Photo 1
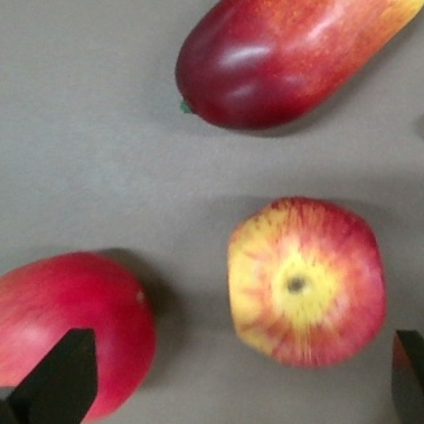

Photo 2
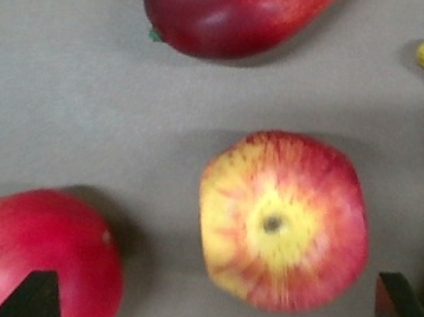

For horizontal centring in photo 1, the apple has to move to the left.
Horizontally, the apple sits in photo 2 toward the right.
